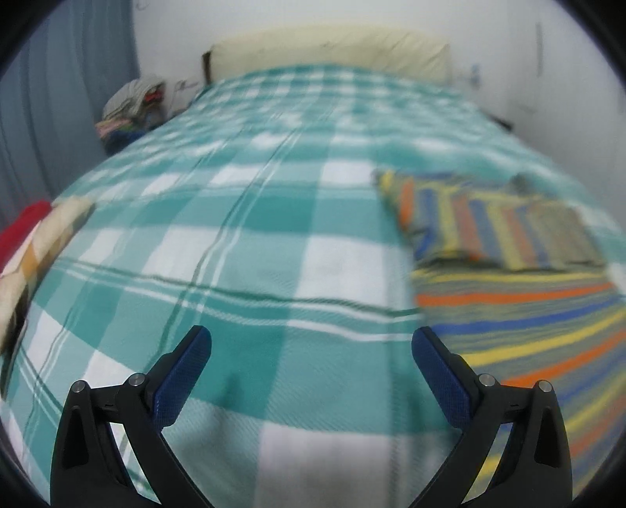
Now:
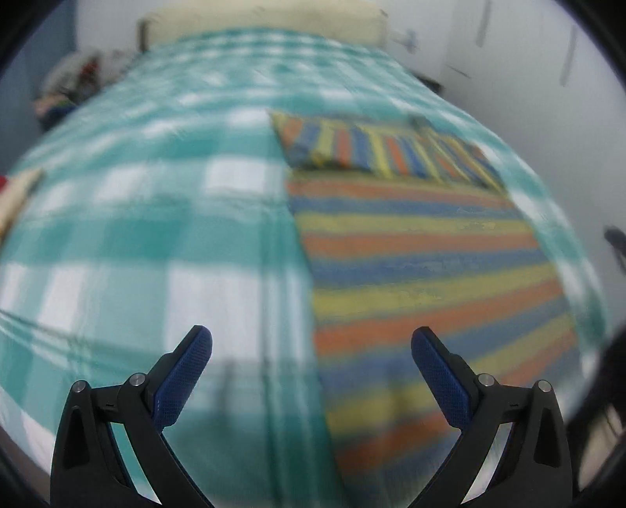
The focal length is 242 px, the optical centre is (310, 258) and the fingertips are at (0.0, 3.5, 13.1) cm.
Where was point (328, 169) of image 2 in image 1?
[456, 261]
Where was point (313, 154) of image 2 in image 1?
[437, 236]
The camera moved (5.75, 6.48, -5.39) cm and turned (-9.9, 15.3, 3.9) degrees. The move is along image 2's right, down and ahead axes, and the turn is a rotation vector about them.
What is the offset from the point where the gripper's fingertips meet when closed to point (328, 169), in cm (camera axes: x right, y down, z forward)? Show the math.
In image 1: (456, 261)
Lens distortion: too large to triangulate
Depth ≈ 26.9 cm
Right of the camera ≈ 2.1 cm
Down from the camera ≈ -10.3 cm
Offset = (right, down, depth) - fingertips = (2.1, -10.3, 26.9) - (0.0, 3.5, 13.1) = (2.1, -13.8, 13.8) cm
Between the fingers? no
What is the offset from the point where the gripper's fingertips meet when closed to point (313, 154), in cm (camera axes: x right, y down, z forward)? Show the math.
In image 1: (437, 236)
Lens distortion: too large to triangulate
Depth ≈ 28.4 cm
Right of the camera ≈ 0.4 cm
Down from the camera ≈ -13.1 cm
Offset = (right, down, depth) - fingertips = (0.4, -13.1, 28.4) - (0.0, 3.5, 13.1) = (0.4, -16.6, 15.3) cm
Between the fingers? no
